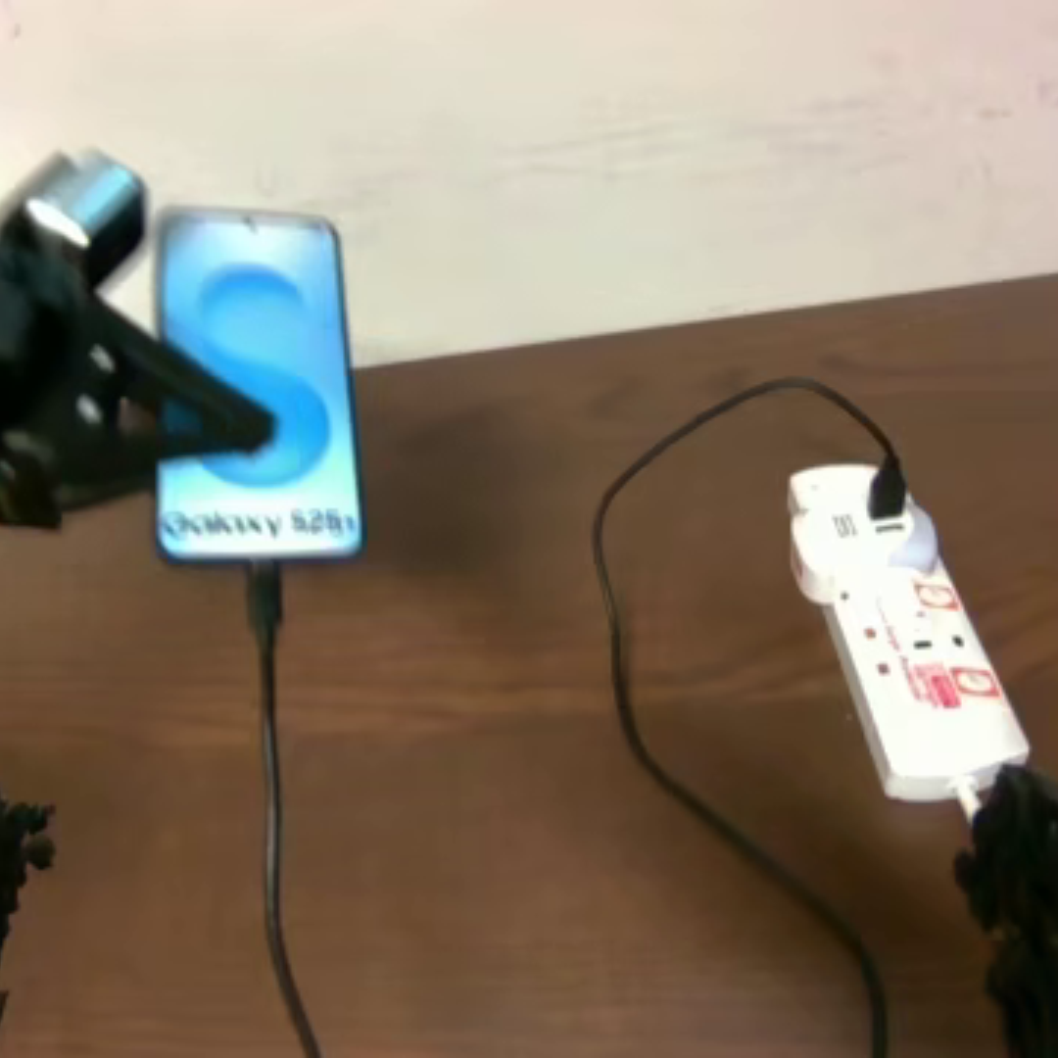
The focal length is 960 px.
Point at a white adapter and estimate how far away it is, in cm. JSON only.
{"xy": [944, 736], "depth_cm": 42.9}
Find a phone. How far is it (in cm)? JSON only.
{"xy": [254, 307], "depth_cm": 37.1}
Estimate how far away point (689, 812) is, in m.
0.457
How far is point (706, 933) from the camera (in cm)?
41.5
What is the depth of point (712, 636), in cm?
52.7
